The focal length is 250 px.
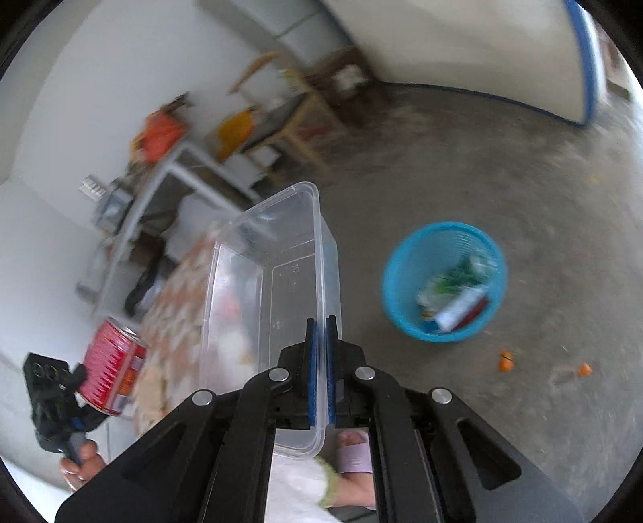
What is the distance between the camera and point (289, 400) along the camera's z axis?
68 mm

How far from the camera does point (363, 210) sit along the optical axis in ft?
3.256

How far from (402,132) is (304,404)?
4.261 feet

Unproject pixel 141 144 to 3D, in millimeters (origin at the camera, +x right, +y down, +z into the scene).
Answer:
(-1092, -748, 1103)

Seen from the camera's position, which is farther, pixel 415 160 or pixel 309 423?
pixel 415 160

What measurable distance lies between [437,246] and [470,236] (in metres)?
0.094

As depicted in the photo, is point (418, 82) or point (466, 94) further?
point (418, 82)

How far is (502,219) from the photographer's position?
58.4 cm

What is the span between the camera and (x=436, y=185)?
803 millimetres

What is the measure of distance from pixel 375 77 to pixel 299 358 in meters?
1.571

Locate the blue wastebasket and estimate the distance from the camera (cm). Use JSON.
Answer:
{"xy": [406, 274], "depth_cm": 53.9}

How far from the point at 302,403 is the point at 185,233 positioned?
5.734 ft

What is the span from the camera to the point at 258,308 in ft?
0.633

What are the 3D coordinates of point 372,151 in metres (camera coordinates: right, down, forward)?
(0.277, -0.579, 1.145)

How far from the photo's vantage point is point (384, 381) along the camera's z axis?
0.068 metres

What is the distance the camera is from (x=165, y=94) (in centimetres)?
151.6

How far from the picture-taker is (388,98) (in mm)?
1245

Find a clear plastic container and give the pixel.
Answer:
(273, 282)
